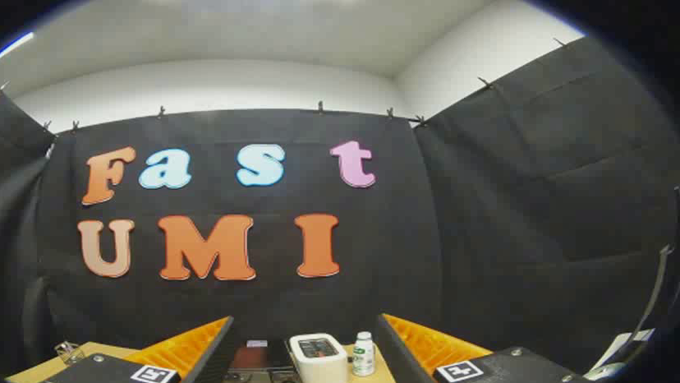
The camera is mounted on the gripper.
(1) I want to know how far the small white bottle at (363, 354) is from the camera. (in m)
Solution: About 0.555 m
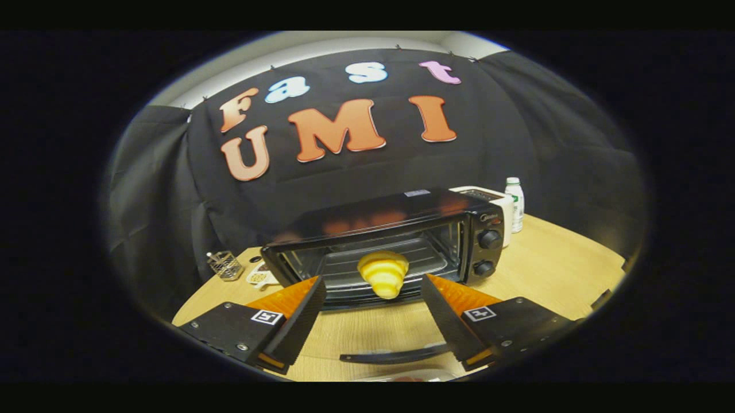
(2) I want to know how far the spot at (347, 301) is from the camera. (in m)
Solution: About 0.270 m
